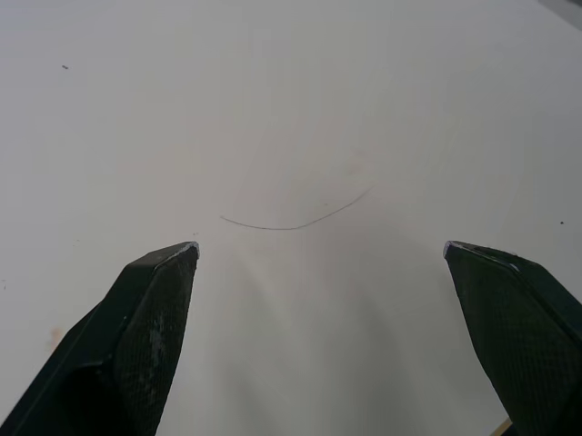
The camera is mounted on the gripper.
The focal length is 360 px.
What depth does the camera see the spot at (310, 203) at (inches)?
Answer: 5.5
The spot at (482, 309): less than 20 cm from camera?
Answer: Yes.
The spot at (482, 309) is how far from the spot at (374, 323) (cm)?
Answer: 4.3
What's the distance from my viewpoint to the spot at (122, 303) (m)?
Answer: 0.064
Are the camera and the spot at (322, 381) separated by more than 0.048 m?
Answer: Yes.
